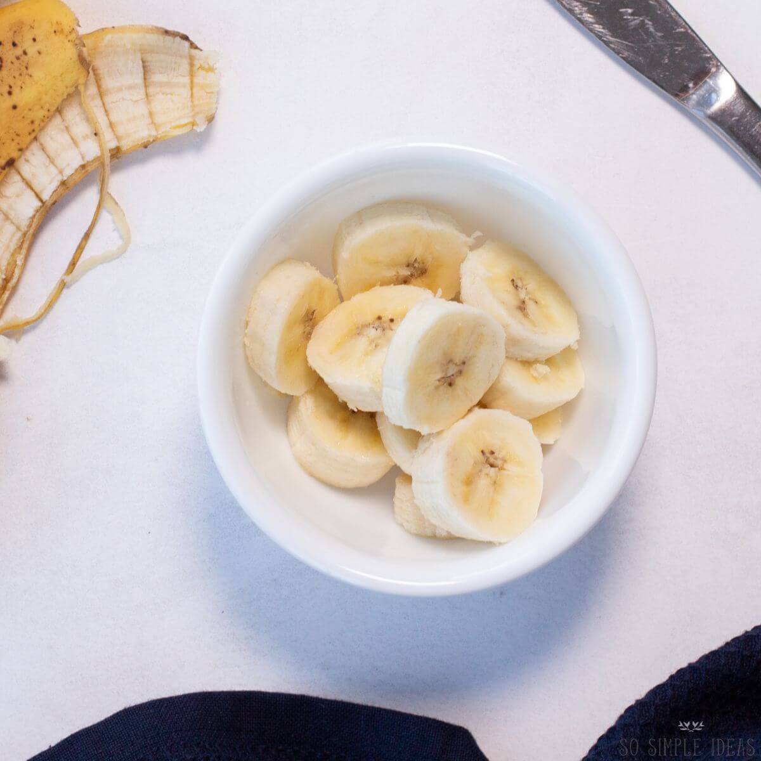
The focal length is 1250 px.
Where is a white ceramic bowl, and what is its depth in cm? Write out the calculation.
Location: (365, 513)
Opposite edges: (232, 491), (624, 251)
Size in pixels = √((624 − 232)² + (491 − 251)²) = 460 px
Real size ≈ 11.5 cm
Depth = focal length × real size ÷ size in pixels = 1250 × 11.5 ÷ 460 = 31.2 cm
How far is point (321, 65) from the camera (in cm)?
37.0
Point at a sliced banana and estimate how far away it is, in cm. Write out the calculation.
Location: (440, 364)
Opposite edges: (396, 425), (478, 309)
Size in pixels = √((478 − 396)² + (425 − 309)²) = 142 px
Real size ≈ 3.4 cm
Depth = focal length × real size ÷ size in pixels = 1250 × 3.4 ÷ 142 = 29.9 cm
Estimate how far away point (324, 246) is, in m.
0.33
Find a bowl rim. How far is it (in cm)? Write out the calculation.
Location: (311, 191)
Opposite edges: (204, 317), (653, 404)
Size in pixels = √((653 − 204)² + (404 − 317)²) = 457 px
Real size ≈ 11.2 cm
Depth = focal length × real size ÷ size in pixels = 1250 × 11.2 ÷ 457 = 30.6 cm
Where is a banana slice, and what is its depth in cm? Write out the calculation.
Location: (286, 324)
Opposite edges: (274, 387), (300, 262)
Size in pixels = √((300 − 274)² + (387 − 262)²) = 128 px
Real size ≈ 3.2 cm
Depth = focal length × real size ÷ size in pixels = 1250 × 3.2 ÷ 128 = 31.2 cm
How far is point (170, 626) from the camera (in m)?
0.37
